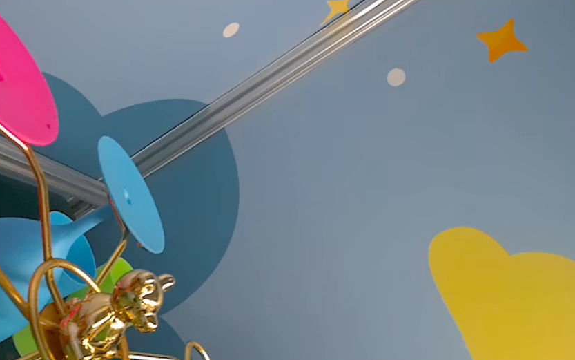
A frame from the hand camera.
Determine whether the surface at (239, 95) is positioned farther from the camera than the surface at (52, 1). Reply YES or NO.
YES
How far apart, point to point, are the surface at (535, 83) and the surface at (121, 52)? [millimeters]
576 millimetres
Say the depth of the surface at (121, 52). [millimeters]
616 millimetres
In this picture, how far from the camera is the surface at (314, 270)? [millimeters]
804 millimetres
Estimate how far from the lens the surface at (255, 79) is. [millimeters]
853 millimetres
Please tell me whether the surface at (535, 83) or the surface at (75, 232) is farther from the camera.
the surface at (535, 83)
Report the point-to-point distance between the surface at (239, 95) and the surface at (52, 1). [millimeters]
405 millimetres
